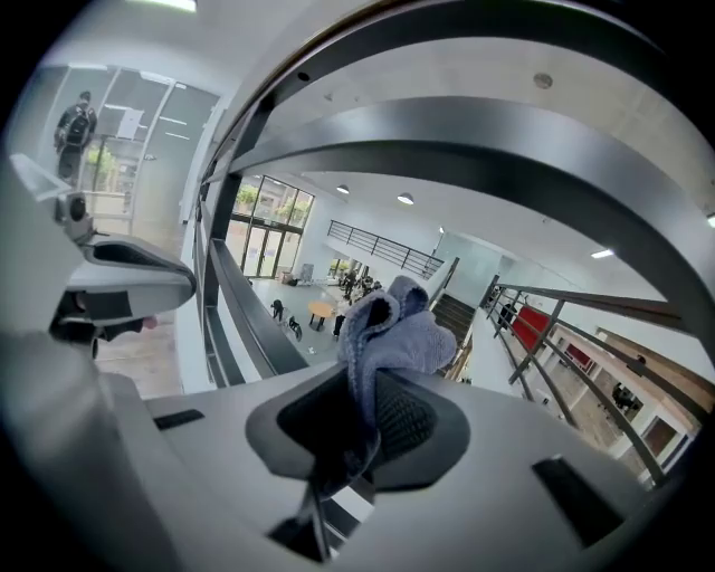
Estimate how far pixel 400,247 lies from pixel 286,226 in the physical scene. (Unit: m)

5.41m

Which is farther away in this picture, pixel 352,211 or pixel 507,220?

pixel 352,211

how much further back is pixel 286,226 compared to pixel 472,268
(Unit: m)

1.09m

Measure pixel 270,276 to pixel 255,242, straight line. (Unit: m)

1.92m

Could you check which is nearer to the camera, pixel 255,242 or pixel 270,276?

pixel 255,242

How far from pixel 352,211 is pixel 507,220, in m?

6.75m

For this image, determine the depth of pixel 400,247. (Unit: m)

6.82m

